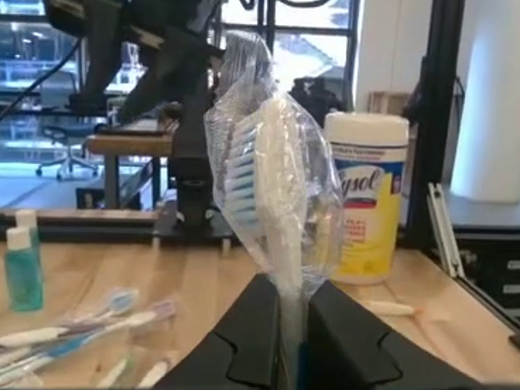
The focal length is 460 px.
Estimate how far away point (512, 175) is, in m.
4.142
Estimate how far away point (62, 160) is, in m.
4.651
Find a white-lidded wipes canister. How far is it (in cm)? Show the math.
Pixel: (365, 136)
Endpoints: (367, 113), (367, 283)
Apparent size = 283 - 113 = 170 px
Physical size ~ 21.3 cm
Depth = focal length * physical size / apparent size = 460 * 21.3 / 170 = 57.6 cm
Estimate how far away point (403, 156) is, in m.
0.560
